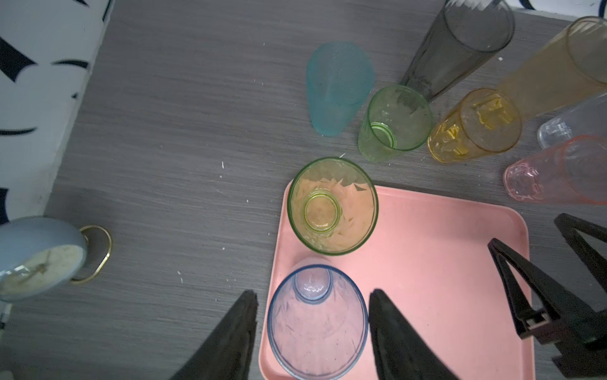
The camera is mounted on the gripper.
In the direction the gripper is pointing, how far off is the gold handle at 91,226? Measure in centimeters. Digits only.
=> 19
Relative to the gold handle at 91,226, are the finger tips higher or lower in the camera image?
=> lower
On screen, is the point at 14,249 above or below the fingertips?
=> above
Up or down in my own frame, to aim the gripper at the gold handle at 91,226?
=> down
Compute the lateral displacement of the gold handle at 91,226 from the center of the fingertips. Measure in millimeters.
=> 319 left
